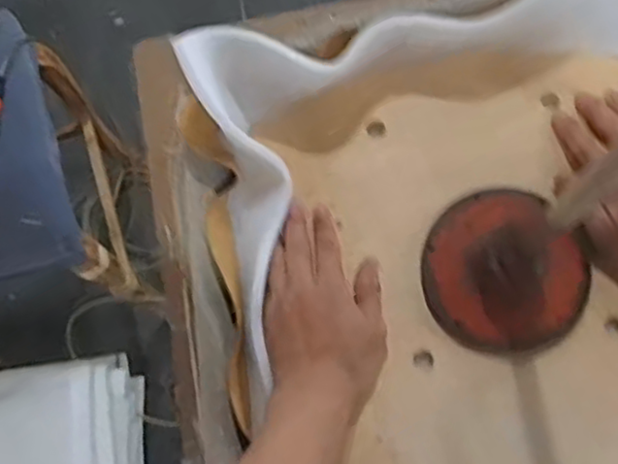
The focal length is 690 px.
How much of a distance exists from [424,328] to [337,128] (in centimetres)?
20.4

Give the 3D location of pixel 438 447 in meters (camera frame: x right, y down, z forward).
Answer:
(0.109, 0.180, 0.572)

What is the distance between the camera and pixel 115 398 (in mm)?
1331

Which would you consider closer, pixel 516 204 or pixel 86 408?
pixel 516 204

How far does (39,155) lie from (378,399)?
30.53 inches

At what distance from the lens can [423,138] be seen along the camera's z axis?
65.1 cm

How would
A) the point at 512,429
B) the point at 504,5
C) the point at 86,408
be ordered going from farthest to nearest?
the point at 86,408, the point at 504,5, the point at 512,429

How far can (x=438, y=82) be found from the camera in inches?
26.68

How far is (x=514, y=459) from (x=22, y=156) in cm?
86.8

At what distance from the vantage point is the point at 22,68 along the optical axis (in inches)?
44.48

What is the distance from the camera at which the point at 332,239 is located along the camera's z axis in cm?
61.7

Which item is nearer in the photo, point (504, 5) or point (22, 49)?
point (504, 5)

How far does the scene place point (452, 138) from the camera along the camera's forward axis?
0.648 metres

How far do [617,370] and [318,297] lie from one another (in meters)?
0.264

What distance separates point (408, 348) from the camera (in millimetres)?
594

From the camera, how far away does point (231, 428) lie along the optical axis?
56.9 centimetres

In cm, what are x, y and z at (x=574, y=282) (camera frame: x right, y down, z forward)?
(23.2, 4.4, 58.7)

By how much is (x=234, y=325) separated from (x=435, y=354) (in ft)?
0.574

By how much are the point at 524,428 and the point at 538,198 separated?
0.201 m

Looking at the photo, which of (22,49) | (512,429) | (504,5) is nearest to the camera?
(512,429)

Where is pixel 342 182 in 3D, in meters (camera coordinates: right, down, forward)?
(0.033, -0.046, 0.645)

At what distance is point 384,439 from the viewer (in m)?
0.571

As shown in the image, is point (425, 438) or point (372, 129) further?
point (372, 129)
